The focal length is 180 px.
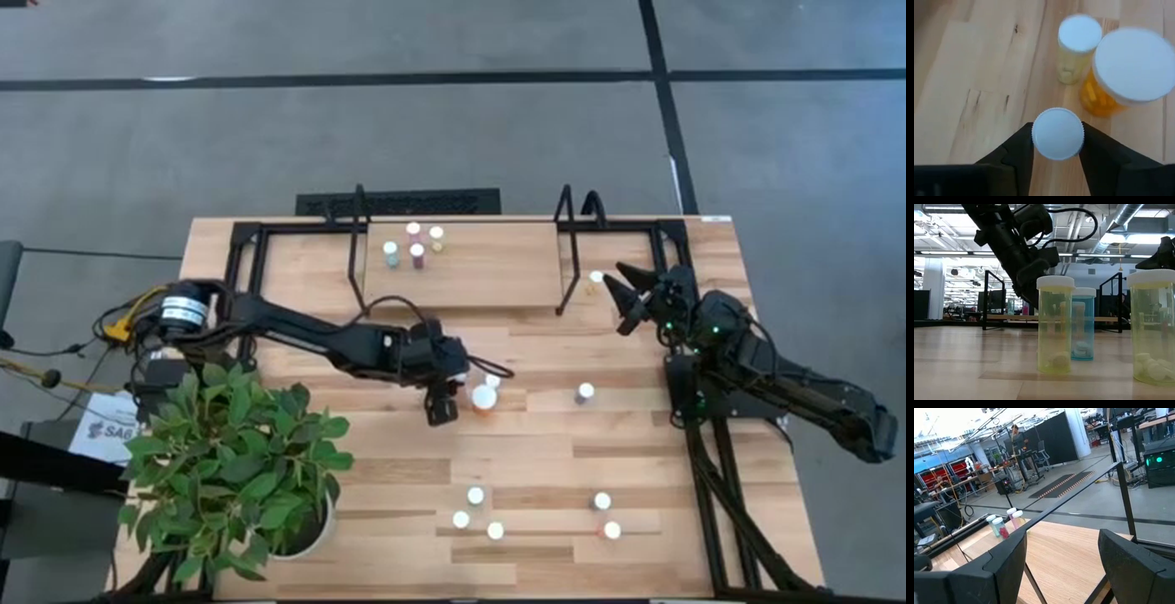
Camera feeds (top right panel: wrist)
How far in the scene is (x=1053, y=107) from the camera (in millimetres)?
156

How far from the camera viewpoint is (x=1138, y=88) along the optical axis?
91mm

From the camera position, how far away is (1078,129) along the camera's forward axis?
0.309 ft

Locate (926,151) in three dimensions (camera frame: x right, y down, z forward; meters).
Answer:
(-0.100, 0.045, 0.145)

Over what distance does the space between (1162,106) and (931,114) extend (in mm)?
206

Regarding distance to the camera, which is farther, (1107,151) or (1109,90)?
(1109,90)

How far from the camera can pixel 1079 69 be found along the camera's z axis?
0.133 metres

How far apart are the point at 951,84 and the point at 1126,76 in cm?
14.8

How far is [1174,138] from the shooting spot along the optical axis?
0.489 ft

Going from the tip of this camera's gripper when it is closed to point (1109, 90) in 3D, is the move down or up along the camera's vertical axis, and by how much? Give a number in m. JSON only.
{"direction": "up", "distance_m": 0.024}

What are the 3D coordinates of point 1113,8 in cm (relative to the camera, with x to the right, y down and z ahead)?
(7.2, -9.3, 18.6)

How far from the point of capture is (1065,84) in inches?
6.39

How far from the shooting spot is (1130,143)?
148 millimetres

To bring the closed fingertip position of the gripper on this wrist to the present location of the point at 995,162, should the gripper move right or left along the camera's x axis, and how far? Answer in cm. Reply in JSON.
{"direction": "left", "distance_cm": 2.3}

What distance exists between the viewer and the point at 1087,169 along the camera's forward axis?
8.8 centimetres

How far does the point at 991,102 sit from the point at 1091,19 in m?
0.105

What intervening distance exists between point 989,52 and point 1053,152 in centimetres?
12.2

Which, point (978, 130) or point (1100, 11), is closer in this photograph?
point (978, 130)

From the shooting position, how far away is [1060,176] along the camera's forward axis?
140mm

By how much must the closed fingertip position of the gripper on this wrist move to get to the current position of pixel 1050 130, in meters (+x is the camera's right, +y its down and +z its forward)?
(-0.003, -0.002, -0.014)

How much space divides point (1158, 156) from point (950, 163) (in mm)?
172

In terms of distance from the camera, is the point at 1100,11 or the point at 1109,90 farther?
the point at 1100,11

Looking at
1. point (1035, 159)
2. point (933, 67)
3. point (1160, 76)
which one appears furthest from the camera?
point (933, 67)

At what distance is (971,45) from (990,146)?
0.101m

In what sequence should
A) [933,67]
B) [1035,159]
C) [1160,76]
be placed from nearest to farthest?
1. [1160,76]
2. [1035,159]
3. [933,67]

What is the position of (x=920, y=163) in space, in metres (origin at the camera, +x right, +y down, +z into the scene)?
(-0.104, 0.055, 0.142)

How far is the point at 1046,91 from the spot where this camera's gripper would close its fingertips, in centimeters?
5.7
